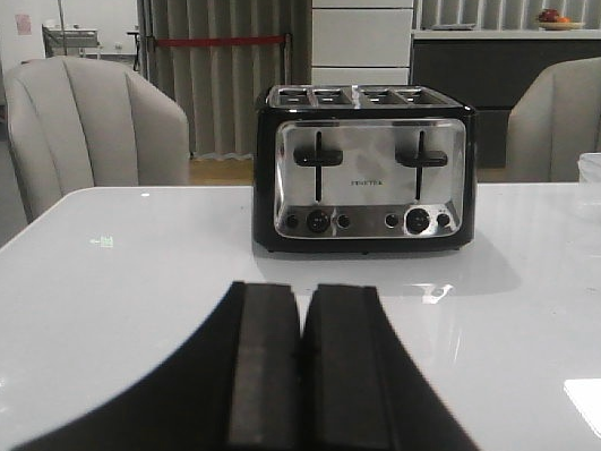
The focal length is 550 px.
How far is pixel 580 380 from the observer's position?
437 mm

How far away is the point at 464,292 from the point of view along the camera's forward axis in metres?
0.574

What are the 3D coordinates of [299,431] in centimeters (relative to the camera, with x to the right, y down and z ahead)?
(0.0, 2.7, 7.6)

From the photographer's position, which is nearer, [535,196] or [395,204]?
[395,204]

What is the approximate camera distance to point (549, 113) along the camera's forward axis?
1.643 meters

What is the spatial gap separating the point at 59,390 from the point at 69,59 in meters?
1.314

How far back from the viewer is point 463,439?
7.5 cm

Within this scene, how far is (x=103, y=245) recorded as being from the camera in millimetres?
691

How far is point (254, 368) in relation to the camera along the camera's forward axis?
0.088m

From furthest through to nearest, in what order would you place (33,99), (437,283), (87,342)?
(33,99) > (437,283) > (87,342)

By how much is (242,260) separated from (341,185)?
0.471ft

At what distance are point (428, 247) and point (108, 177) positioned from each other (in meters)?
1.217

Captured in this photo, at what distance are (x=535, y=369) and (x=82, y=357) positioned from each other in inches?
14.44

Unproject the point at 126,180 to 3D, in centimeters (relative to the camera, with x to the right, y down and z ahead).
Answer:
(-51.7, -13.3, 164.8)

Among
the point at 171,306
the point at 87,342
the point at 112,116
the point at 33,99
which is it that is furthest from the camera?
the point at 112,116

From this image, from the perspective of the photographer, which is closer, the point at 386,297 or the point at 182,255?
the point at 386,297

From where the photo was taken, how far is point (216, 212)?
803 millimetres

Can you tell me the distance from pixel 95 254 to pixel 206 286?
0.167 metres

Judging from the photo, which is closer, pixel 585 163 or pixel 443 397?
pixel 443 397

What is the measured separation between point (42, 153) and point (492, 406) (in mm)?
1310

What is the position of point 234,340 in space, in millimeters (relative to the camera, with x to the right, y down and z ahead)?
(-11, 19, 95)

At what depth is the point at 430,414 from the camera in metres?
0.079

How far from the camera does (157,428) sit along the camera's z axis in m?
0.070
